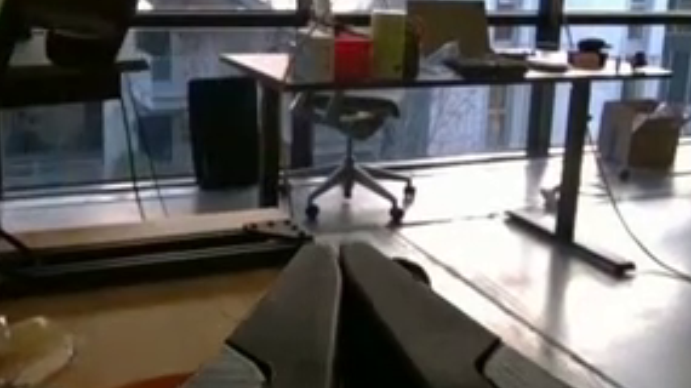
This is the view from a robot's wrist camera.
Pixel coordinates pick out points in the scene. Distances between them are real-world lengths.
### Can you estimate how far the spot at (648, 297) is from the spot at (299, 44)?
1.56 metres

### Depth estimate for the spot at (512, 229), please.
3.60 metres

### Let me know the depth of the spot at (151, 180).
3.69 metres

### The spot at (299, 44) — depth?
2.60 metres

### distance from camera to the spot at (648, 297)?
2.99 metres

